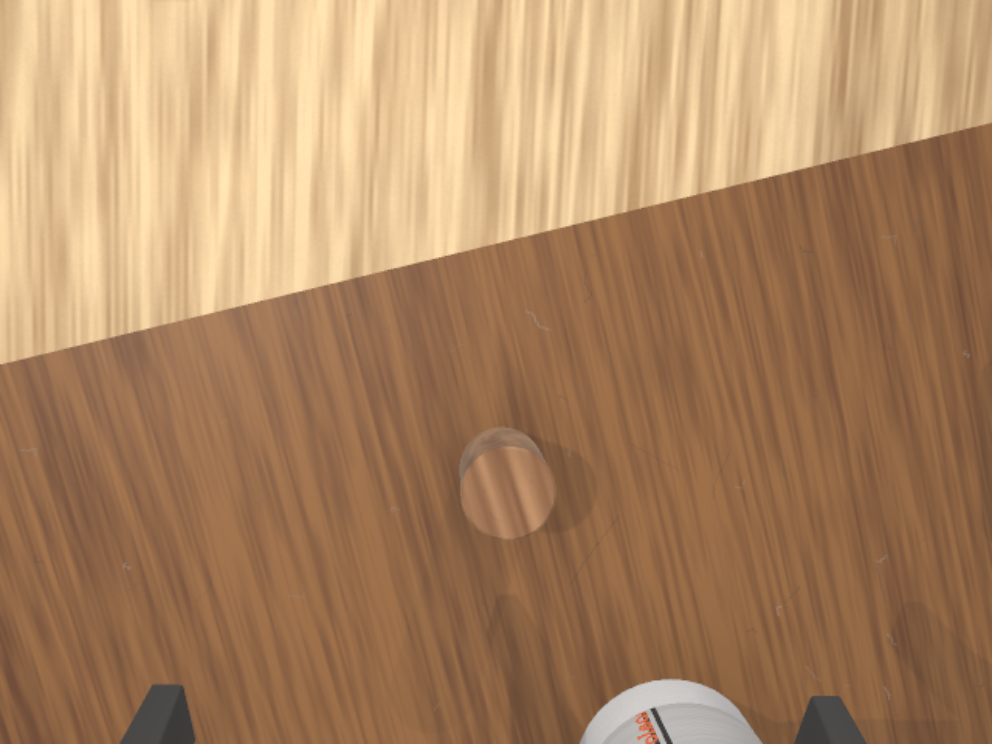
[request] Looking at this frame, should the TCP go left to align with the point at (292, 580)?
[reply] yes
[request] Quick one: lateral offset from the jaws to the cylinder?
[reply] right by 0.3 cm
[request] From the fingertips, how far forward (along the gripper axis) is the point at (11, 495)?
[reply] approx. 11.0 cm
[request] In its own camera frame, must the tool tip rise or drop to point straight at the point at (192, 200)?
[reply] up
